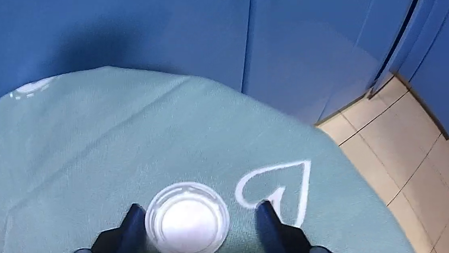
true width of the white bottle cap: 40mm
